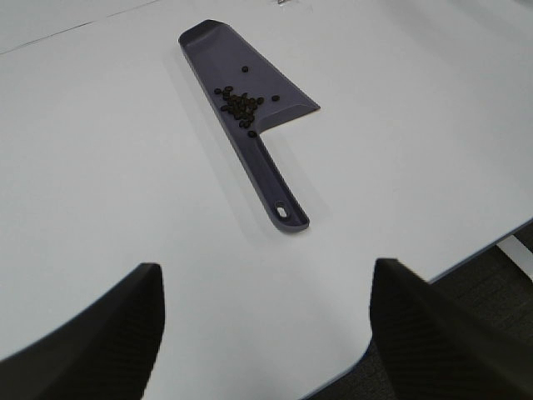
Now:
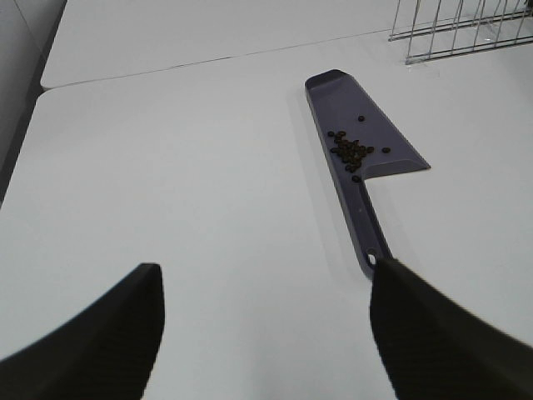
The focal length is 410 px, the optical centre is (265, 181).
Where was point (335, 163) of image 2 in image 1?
[227, 122]
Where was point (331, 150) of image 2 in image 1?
[221, 108]
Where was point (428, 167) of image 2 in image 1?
[318, 107]
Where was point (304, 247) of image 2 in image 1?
[213, 216]
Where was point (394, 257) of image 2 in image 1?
[301, 205]
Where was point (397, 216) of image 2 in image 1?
[297, 163]
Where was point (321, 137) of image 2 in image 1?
[208, 96]
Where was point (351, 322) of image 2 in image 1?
[272, 278]
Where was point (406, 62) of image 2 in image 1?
[279, 0]
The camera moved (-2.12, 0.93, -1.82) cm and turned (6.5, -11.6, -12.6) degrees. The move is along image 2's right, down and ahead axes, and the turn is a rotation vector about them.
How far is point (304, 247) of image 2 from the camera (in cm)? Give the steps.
Same point in image 1: (213, 216)
Lens distortion: small
Corrected for the turn = (213, 216) rotated by (-6.5, 11.6, 12.6) degrees = (284, 260)
Disparity in x = 284 − 304 = -20 px
Pixels from centre = 284 − 265 = 19 px
Depth = (focal length × move right − pixels from centre × move ahead) / disparity = (410 × (-2.12) − 19 × (-1.82)) / (-20) = (-869.2 − (-34.58)) / (-20) = -834.62 / (-20) = 41.7 cm
